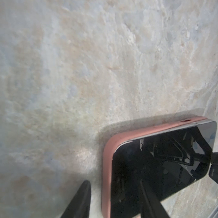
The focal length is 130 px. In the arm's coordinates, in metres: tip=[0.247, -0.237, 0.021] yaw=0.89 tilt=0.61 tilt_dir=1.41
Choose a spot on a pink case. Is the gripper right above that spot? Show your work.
Pink case: pixel (106, 174)
Going straight down, the gripper lands at: (112, 186)
Gap right in the picture ≈ -0.003 m
Gap up in the picture ≈ 0.009 m
Picture right, in the arm's axes = (cos(yaw), sin(yaw)) = (cos(0.89), sin(0.89)) = (0.629, 0.777)
Picture up, in the arm's axes = (-sin(yaw), cos(yaw)) = (-0.777, 0.629)
Move = gap right × picture right + gap up × picture up = -0.003 × (0.629, 0.777) + 0.009 × (-0.777, 0.629) = (-0.009, 0.003) m
Target = tip + move = (0.247, -0.237) + (-0.009, 0.003) = (0.238, -0.234) m
Distance to move = √((-0.009)² + 0.003²) = 0.009 m
Lined up (within 0.02 m)? 0.009 < 0.02, so yes
